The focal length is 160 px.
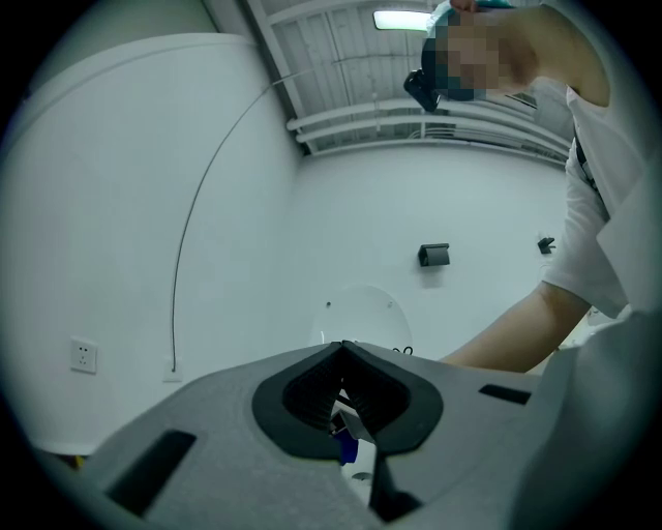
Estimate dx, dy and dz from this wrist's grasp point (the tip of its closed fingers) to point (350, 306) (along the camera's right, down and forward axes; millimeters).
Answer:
(57, 116, 504)

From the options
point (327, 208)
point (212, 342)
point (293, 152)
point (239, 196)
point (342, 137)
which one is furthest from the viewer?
point (342, 137)

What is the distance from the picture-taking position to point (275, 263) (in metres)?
1.163

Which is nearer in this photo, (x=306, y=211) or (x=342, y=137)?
(x=306, y=211)

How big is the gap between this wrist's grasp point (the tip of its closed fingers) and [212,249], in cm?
81.3

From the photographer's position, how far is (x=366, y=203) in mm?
1201

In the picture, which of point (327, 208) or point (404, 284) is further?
point (327, 208)

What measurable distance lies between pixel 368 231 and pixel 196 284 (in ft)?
3.456

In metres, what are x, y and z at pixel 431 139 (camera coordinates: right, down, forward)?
(1.096, -1.410, 1.300)

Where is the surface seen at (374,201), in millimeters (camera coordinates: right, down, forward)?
(331, -514, 1190)

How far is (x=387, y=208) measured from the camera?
1.134 metres

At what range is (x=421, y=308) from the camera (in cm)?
79.3

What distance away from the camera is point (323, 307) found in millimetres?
611

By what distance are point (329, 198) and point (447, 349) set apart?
4.562ft

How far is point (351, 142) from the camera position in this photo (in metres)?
1.730

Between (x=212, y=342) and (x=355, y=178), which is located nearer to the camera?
(x=212, y=342)

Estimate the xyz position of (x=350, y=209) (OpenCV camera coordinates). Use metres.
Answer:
(0.130, -0.444, 1.211)

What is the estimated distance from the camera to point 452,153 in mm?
1264

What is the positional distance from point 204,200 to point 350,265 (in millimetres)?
893

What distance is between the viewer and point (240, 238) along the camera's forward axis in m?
0.835

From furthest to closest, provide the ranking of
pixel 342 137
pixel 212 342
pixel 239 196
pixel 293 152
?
pixel 342 137 > pixel 293 152 > pixel 239 196 > pixel 212 342

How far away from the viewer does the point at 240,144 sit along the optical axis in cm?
78.4

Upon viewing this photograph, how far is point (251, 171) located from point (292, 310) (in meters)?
0.993

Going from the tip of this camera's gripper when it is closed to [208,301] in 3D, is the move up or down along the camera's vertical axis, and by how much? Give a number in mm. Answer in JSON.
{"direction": "down", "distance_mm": 118}

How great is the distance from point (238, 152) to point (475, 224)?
170.6 centimetres

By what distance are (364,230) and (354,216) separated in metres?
0.156

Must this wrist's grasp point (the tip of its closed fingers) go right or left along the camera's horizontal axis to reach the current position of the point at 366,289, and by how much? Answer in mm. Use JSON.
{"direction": "right", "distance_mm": 128}
